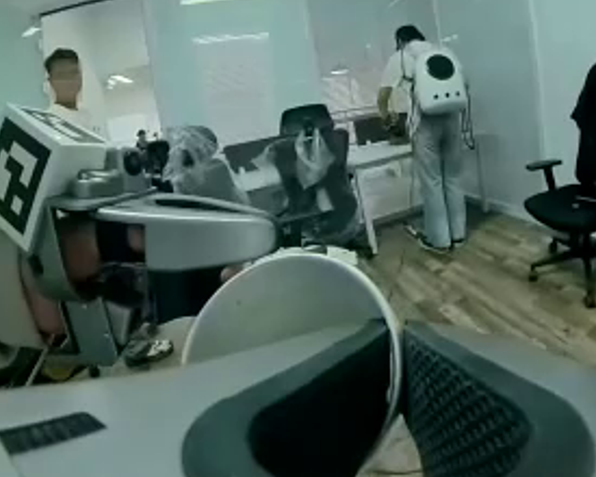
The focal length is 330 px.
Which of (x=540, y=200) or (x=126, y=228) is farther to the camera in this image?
(x=540, y=200)

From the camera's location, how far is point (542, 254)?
5.696ft

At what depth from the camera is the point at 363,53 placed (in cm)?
244.7

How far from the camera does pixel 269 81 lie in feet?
8.080

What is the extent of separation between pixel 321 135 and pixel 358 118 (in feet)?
2.917

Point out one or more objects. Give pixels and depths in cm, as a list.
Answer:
- paper cup (269, 306): 14.6 cm

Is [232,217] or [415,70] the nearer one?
[232,217]

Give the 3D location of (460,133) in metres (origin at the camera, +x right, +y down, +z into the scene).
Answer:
(1.054, -0.677, 1.895)

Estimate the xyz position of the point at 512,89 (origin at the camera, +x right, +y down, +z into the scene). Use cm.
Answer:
(151.9, -104.9, 185.3)

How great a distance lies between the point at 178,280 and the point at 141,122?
8.844 feet

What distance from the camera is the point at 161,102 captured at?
8.022 feet

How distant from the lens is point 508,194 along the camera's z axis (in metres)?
2.308

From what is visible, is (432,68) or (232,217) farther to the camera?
(432,68)

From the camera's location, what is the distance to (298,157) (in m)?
1.935

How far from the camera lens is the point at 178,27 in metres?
2.248

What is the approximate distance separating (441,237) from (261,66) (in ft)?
6.279

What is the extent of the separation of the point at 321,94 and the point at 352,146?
1.659 feet

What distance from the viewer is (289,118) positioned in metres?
1.889
